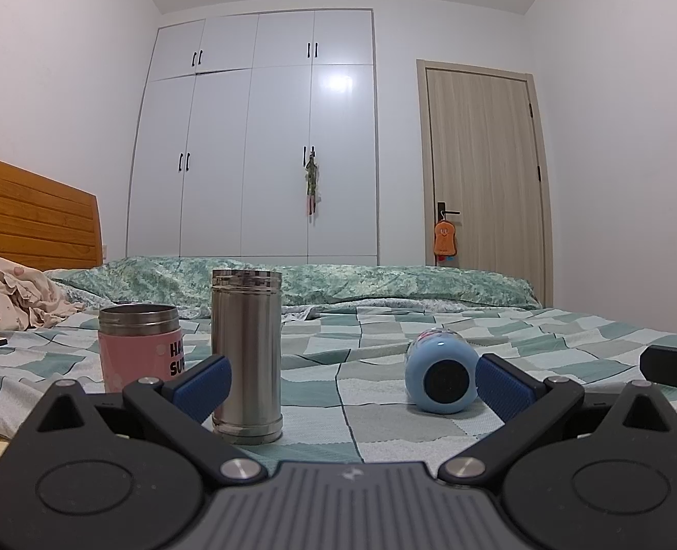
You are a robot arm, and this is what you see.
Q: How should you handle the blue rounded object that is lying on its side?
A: Grip it gently around its sides, because it could roll on the soft bed.
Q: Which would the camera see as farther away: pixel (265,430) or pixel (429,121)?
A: Pixel (429,121)
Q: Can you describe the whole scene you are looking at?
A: I am looking across a bed in a white-walled bedroom, with a few drink containers resting on its patterned cover. Behind the bed are tall white cupboards and a wooden door. The dark jaws of my gripper are at the bottom of the view.
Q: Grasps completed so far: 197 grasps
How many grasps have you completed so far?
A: 197 grasps
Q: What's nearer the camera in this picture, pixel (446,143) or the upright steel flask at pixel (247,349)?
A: The upright steel flask at pixel (247,349)
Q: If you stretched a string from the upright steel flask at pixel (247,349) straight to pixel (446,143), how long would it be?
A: ~2.39 metres
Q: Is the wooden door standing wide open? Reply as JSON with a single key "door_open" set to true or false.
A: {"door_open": false}
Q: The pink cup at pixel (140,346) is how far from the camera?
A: ~0.29 metres
